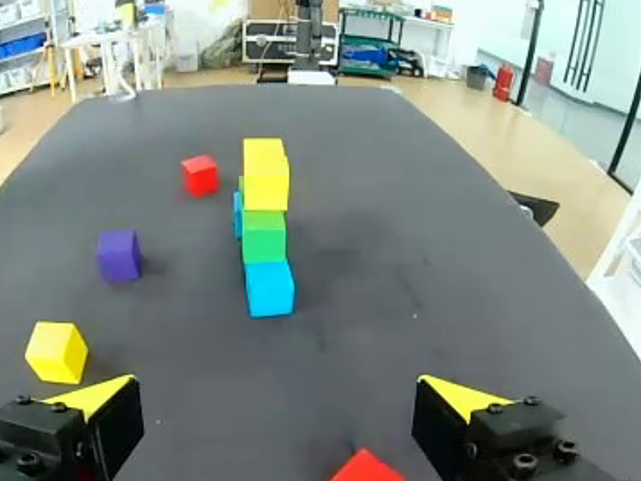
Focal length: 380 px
depth reading for point (539, 192): 2299 mm
point (458, 128) z distance from camera: 3054 mm
depth of point (234, 376): 227 mm
point (234, 376) to point (532, 108) straight line: 5023 mm
depth margin point (198, 300) over point (349, 392): 46 mm
farther of point (532, 108) and point (185, 386): point (532, 108)
